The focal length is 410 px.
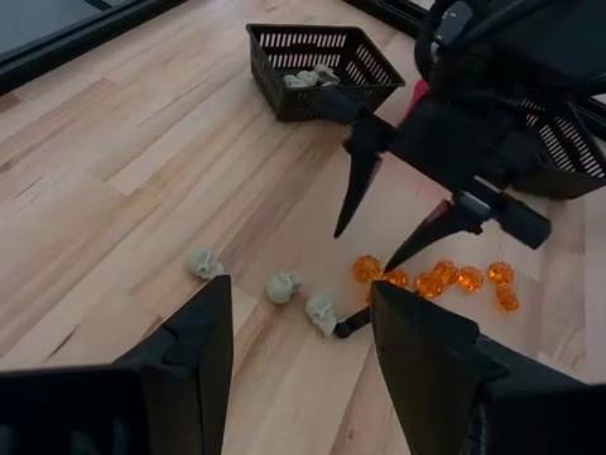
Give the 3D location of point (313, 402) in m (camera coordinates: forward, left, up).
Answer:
(0.282, -0.007, -0.121)

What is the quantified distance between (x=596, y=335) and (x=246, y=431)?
34.8 cm

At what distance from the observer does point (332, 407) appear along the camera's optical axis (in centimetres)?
28.4

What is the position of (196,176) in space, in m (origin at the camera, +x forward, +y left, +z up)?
(0.367, 0.097, 0.046)

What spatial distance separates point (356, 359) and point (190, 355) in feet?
0.87

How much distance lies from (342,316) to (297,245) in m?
0.07

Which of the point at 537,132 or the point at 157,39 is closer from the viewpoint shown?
the point at 157,39

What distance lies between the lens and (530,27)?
192 millimetres

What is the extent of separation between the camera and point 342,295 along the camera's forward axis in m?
0.34

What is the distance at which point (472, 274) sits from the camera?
38.8 cm

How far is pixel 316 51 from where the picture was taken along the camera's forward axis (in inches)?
19.82

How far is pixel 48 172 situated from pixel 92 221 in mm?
61

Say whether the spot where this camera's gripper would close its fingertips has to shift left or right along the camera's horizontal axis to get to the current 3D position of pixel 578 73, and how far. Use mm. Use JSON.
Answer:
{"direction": "right", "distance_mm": 122}

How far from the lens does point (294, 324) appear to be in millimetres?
312

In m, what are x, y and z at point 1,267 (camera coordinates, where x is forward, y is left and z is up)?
(0.271, 0.207, -0.027)

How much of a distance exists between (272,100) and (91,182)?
0.20m

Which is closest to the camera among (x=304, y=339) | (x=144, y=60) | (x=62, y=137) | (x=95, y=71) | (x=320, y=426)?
(x=320, y=426)

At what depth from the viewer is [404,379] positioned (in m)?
0.09

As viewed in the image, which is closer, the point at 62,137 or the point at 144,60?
the point at 62,137

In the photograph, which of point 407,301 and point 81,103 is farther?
point 81,103

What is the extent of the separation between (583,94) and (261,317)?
2.008 feet

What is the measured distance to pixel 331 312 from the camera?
31.1 centimetres

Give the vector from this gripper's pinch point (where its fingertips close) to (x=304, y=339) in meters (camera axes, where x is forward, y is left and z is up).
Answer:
(0.198, 0.005, -0.064)

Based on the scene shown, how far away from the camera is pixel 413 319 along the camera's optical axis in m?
0.09

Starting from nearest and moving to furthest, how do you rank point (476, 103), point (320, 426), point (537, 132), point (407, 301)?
point (407, 301), point (476, 103), point (320, 426), point (537, 132)

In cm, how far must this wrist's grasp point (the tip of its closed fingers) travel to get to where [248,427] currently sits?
19.0

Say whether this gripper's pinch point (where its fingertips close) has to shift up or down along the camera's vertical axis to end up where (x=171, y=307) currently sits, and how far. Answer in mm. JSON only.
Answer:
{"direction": "down", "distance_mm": 38}
